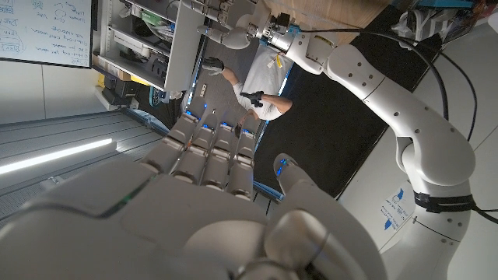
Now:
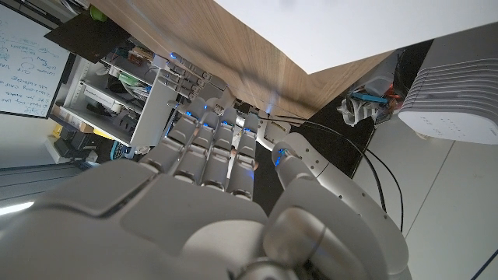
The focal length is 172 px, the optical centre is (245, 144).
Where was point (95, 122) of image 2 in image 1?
[130, 69]
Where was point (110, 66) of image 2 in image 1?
[131, 5]
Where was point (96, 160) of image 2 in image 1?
[138, 107]
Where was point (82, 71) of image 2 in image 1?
[106, 14]
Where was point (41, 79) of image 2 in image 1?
[75, 27]
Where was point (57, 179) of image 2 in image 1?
[112, 124]
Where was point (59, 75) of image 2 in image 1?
[89, 21]
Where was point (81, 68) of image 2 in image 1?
[105, 11]
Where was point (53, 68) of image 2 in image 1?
[82, 14]
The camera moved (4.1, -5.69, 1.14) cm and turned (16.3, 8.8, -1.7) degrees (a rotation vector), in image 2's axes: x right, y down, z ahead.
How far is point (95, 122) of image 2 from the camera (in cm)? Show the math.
Match in image 1: (130, 69)
Lens distortion: small, but non-square pixels can throw off triangulation
Depth by eye ≈ 180.6 cm
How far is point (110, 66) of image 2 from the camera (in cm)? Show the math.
Match in image 1: (131, 5)
Lens distortion: small, but non-square pixels can throw off triangulation
Depth by eye ≈ 189.2 cm
